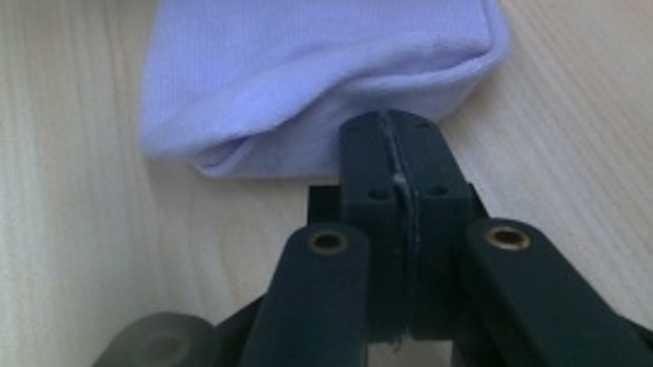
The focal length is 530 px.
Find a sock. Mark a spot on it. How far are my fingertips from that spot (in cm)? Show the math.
Where the fingertips would meet: at (379, 155), depth ≈ 11.2 cm
Sock: at (330, 20), depth ≈ 10.3 cm
Ahead = object depth - fingertip depth = 10.3 - 11.2 = -0.9 cm
Right of the fingertips ≈ -1.0 cm
Down from the fingertips ≈ -2.7 cm
Straight-line distance = √(ahead² + right² + down²) = √((-0.9)² + (-1.0)² + (-2.7)²) = 3.0 cm
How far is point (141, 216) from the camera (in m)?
0.116
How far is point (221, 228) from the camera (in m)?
0.113
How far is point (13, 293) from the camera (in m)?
0.110
